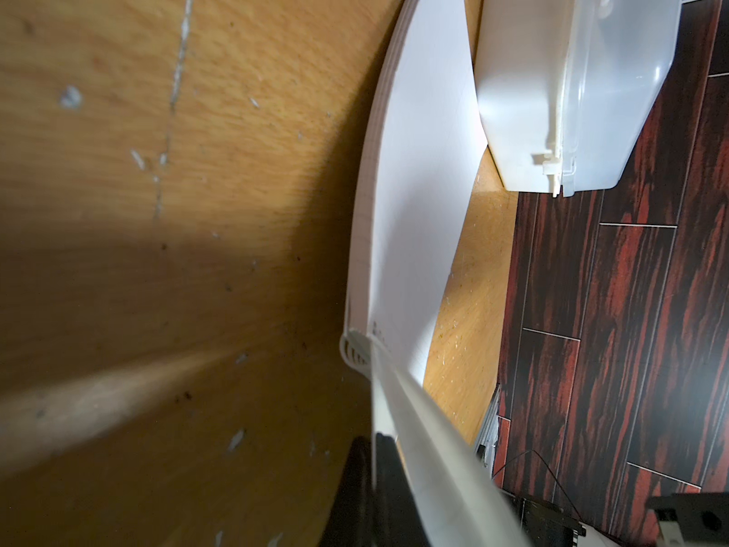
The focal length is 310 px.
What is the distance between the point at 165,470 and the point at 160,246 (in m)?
0.053

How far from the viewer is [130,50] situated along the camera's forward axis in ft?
0.198

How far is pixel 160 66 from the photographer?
0.065 meters

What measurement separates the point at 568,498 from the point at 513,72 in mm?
817

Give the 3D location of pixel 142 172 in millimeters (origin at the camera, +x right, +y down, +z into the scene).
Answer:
(-47, -20, 65)

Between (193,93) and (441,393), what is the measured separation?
304 mm

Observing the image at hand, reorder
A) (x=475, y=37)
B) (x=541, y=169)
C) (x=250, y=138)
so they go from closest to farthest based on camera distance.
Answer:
1. (x=250, y=138)
2. (x=475, y=37)
3. (x=541, y=169)

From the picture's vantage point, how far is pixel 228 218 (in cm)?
8.3

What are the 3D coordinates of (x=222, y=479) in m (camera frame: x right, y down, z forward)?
(-0.043, 0.058, 0.092)

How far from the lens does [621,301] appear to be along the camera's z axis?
0.587m

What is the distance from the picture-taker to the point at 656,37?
0.708 feet

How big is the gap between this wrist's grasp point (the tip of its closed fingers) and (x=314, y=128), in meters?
0.100

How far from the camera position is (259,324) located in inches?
3.82

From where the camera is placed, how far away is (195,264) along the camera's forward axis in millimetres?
77

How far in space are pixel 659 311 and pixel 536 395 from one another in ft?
0.908

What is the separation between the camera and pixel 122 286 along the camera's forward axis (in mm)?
64

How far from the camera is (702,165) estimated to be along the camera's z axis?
1.690 feet

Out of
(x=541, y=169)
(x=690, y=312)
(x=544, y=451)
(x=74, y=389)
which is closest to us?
(x=74, y=389)

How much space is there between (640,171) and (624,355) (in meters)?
0.325

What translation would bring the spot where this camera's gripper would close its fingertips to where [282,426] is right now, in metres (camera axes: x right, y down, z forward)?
(-0.030, 0.002, 0.017)

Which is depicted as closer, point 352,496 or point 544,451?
point 352,496

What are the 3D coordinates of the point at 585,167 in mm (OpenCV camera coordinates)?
(255, -114, 354)

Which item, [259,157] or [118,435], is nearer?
[118,435]

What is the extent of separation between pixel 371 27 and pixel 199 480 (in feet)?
0.526

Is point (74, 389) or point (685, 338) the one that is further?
point (685, 338)

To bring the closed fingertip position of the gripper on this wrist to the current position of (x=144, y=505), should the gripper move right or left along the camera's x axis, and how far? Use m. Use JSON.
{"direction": "left", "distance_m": 0.053}

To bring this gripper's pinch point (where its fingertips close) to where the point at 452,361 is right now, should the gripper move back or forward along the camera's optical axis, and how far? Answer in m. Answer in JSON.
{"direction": "forward", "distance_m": 0.238}
